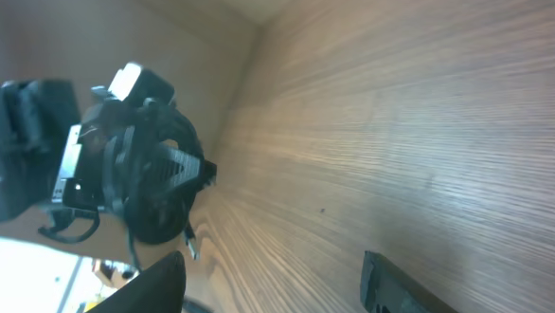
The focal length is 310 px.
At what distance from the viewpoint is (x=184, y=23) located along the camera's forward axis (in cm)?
84.6

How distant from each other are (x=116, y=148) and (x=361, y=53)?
0.329 meters

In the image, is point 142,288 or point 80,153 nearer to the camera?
point 142,288

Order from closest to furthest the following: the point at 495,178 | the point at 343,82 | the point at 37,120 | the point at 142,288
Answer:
the point at 142,288, the point at 495,178, the point at 37,120, the point at 343,82

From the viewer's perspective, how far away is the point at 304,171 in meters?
0.437

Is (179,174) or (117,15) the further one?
(117,15)

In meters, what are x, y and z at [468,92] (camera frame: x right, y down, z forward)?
(0.162, -0.054, 0.258)

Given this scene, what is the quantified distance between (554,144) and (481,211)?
0.200 feet

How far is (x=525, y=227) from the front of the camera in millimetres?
192

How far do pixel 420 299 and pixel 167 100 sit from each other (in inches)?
10.83

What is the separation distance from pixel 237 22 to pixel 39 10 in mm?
489

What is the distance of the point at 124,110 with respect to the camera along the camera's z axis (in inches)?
9.73

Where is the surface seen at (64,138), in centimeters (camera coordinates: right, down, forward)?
(-19.9, -1.7, 28.4)

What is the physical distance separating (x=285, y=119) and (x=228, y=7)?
50.9 centimetres

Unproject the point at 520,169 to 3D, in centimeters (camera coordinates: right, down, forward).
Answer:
(16.4, 0.9, 20.5)

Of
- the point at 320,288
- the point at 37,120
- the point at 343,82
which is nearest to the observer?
the point at 37,120

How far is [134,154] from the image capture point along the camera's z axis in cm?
22.7

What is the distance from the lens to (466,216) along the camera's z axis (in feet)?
0.739

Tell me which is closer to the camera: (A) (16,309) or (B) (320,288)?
(B) (320,288)

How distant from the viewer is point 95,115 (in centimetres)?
23.7

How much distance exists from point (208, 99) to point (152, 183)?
68.7 cm

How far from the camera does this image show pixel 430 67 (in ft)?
0.992

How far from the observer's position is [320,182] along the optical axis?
39.5 cm
